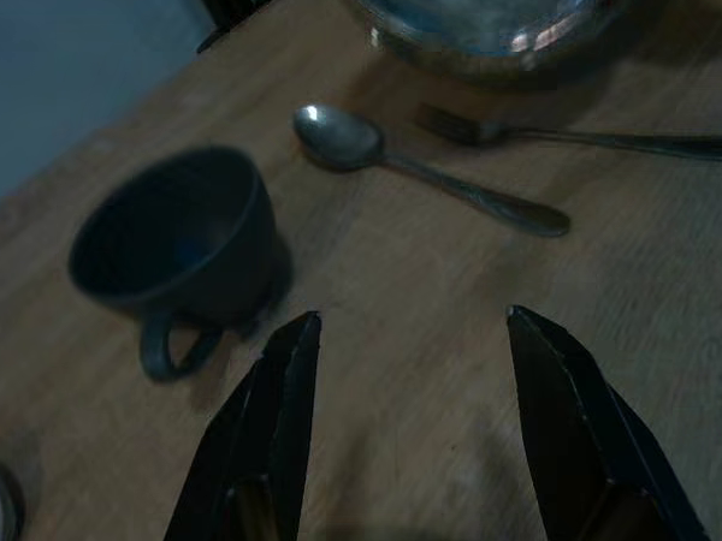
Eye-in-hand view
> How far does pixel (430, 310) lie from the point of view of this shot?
The camera is 22.3 centimeters from pixel (430, 310).
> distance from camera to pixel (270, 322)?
24.8 centimeters.
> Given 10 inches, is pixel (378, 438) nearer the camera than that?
Yep
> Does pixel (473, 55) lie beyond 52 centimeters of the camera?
Nope
